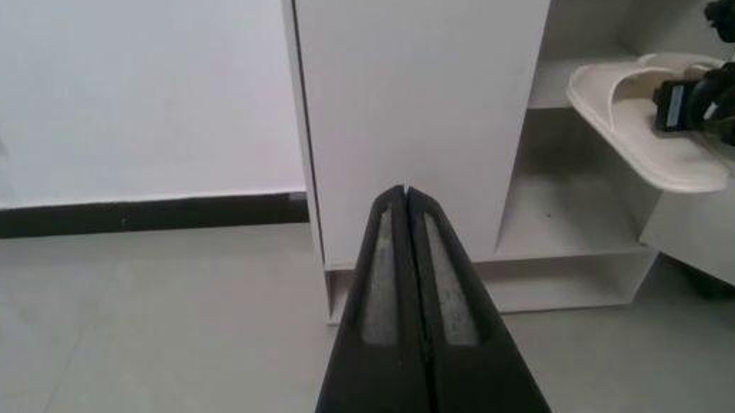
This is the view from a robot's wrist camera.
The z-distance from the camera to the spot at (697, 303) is 832mm.
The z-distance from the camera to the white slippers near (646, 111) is 487mm.
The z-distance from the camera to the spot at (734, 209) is 625mm.
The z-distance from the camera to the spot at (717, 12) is 384mm.
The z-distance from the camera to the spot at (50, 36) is 727mm.
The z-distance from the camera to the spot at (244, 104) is 817mm.
